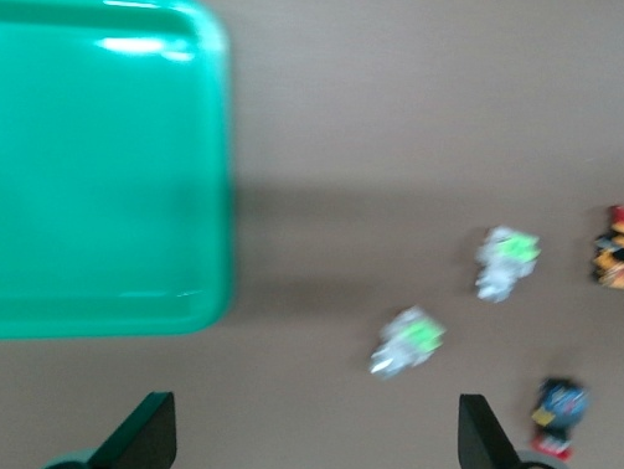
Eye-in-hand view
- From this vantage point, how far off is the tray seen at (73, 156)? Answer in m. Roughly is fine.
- Close to 0.40 meters.
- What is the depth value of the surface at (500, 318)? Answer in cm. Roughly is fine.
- 46 centimeters.
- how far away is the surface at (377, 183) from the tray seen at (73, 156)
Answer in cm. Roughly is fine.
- Around 25 centimeters.
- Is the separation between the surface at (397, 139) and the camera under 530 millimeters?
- Yep.
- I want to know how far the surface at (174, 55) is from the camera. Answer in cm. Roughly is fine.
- About 38 centimeters.
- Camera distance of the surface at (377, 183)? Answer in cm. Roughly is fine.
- That's 42 centimeters.
